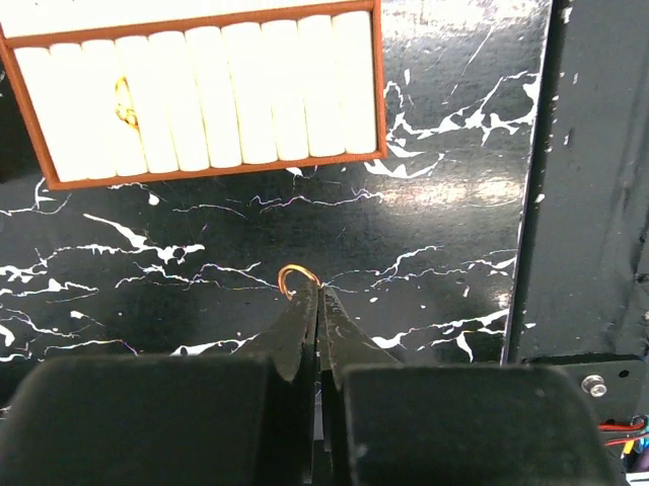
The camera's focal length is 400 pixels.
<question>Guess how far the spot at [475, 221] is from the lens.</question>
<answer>About 8.4 in.</answer>
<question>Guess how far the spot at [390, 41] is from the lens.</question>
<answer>About 7.1 in.</answer>
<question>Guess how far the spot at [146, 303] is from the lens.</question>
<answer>About 9.1 in.</answer>
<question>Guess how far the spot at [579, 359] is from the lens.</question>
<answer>About 9.7 in.</answer>
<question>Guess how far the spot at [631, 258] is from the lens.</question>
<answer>About 8.7 in.</answer>
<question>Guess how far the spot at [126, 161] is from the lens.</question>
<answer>About 7.0 in.</answer>
